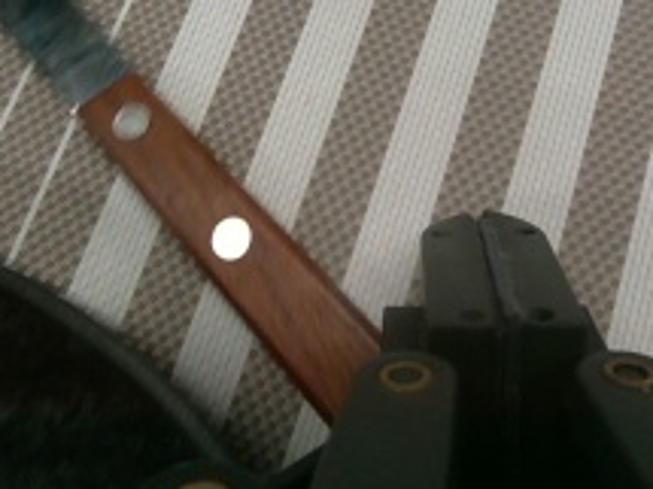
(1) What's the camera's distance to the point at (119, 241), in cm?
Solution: approx. 12.1cm
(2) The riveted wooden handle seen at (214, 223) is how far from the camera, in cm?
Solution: approx. 9.3cm
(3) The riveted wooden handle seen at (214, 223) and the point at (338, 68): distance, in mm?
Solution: approx. 45mm
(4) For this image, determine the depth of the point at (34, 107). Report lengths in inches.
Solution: approx. 5.1in
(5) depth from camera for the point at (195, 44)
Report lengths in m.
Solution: approx. 0.128m
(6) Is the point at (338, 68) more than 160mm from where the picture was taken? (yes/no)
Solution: no
